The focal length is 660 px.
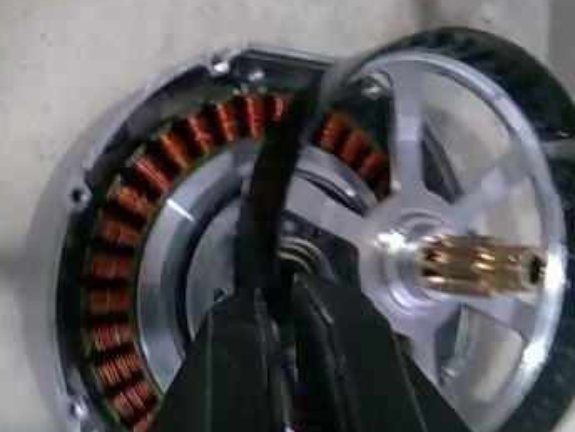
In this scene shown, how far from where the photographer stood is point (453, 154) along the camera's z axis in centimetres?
16.5

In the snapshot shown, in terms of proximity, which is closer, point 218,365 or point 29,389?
point 218,365

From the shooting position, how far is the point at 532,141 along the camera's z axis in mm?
153

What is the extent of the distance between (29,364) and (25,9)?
2.73 inches

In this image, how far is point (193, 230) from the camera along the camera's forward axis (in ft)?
0.401

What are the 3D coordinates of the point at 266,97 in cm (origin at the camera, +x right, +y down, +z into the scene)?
(-0.4, -2.3, 13.0)

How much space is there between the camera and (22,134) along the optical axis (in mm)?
125

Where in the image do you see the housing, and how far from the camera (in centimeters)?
(131, 312), 11.9 centimeters

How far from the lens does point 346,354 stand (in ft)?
0.238

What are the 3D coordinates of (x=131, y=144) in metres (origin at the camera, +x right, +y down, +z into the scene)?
(-0.029, -0.013, 0.120)

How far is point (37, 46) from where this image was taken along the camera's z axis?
0.127 metres

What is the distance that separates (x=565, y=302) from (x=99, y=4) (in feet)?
0.395

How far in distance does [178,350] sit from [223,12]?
0.252ft

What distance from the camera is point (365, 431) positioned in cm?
6.4

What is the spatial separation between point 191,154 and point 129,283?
2.7 cm

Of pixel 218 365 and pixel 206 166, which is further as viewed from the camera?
pixel 206 166

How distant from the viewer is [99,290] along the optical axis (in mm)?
116
